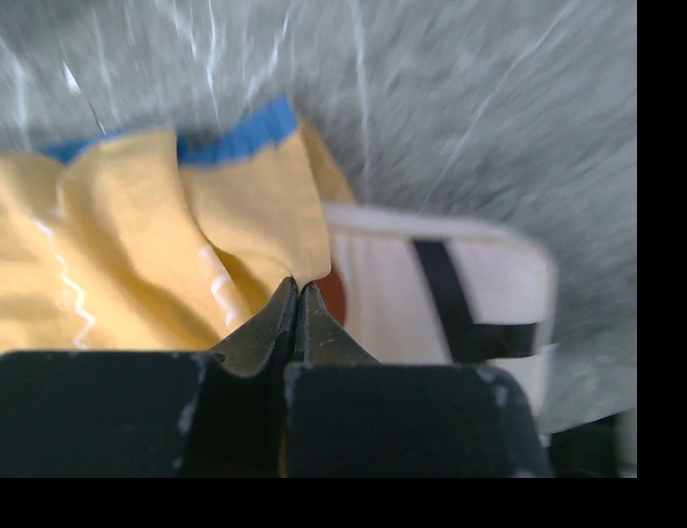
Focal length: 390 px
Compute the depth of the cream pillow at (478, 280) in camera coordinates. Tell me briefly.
The cream pillow at (478, 280) sits about 8.9 in away.

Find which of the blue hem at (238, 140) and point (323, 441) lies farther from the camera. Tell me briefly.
Probably the blue hem at (238, 140).

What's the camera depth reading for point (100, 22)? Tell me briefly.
Somewhere near 10.8 in.

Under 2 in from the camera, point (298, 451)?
Yes

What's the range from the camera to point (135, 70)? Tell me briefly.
The camera is 11.0 in from point (135, 70).

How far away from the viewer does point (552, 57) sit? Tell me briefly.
Estimated at 10.0 in.

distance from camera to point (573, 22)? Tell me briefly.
The camera is 9.8 in from point (573, 22).

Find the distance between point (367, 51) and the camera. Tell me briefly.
Somewhere near 10.4 in.

